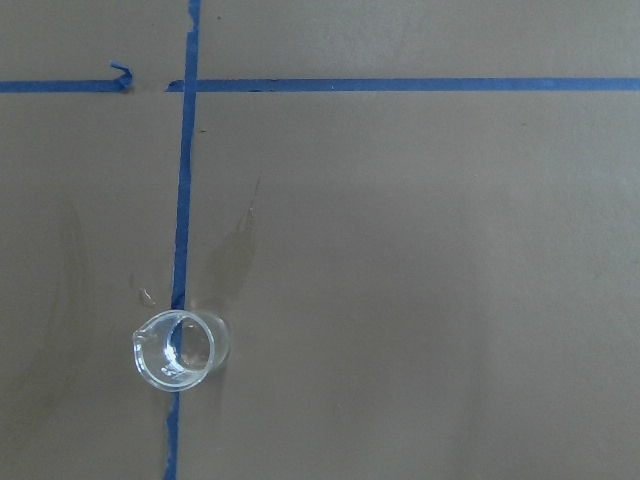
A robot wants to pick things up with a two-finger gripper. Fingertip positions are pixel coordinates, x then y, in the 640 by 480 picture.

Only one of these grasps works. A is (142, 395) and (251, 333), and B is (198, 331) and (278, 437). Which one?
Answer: A

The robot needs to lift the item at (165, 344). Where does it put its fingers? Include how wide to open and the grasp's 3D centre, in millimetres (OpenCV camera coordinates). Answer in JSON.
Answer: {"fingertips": [[170, 293], [203, 397]], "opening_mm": 73, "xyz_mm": [-90, 71, 310]}

